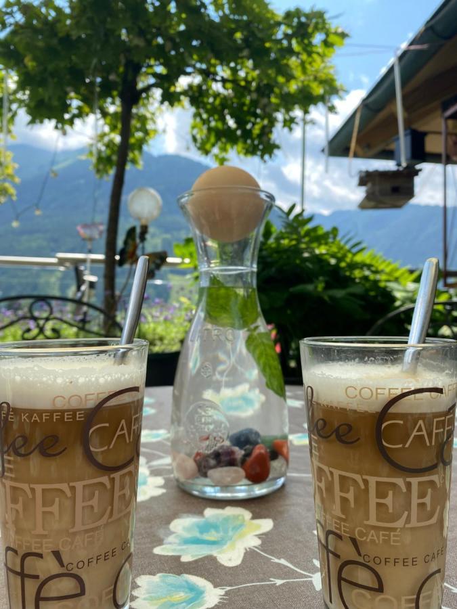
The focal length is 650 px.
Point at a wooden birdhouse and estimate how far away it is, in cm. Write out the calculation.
Position in the image: (387, 187)
Edge pixels: (359, 203), (418, 172)
Span in pixels = √((418 − 359)² + (203 − 172)²) = 67 px
Physical span ≈ 34.0 cm
Distance = focal length × physical span ÷ span in pixels = 650 × 34.0 ÷ 67 = 329.9 cm
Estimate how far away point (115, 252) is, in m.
2.739
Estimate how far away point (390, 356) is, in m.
0.914
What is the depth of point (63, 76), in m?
2.498
